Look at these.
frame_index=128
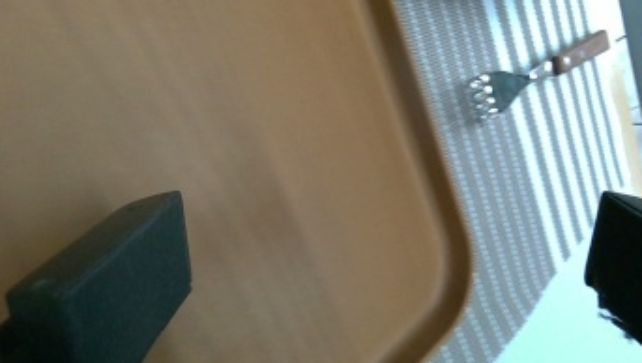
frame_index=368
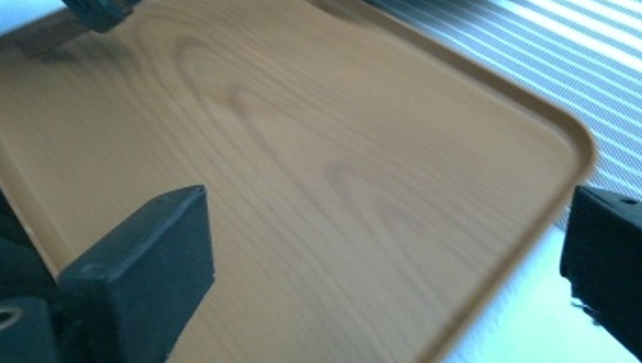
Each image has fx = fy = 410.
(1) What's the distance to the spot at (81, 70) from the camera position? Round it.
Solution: 31 centimeters
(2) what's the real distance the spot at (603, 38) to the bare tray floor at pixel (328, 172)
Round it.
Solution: 24 centimeters
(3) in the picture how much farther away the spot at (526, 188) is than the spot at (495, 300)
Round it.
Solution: 3 centimeters
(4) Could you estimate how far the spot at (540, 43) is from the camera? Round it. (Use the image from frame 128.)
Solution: 25 centimeters
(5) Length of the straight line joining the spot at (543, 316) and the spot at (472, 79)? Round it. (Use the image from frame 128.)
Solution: 16 centimeters
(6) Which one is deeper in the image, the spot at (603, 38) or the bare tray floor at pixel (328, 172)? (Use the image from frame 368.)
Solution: the spot at (603, 38)
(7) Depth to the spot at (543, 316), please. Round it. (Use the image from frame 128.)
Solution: 25 centimeters
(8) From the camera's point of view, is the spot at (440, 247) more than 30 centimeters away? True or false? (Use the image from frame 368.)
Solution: false
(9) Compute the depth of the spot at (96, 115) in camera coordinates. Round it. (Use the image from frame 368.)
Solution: 28 centimeters
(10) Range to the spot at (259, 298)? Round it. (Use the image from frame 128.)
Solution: 14 centimeters
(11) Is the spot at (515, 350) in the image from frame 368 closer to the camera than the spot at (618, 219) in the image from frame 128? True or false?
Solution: false
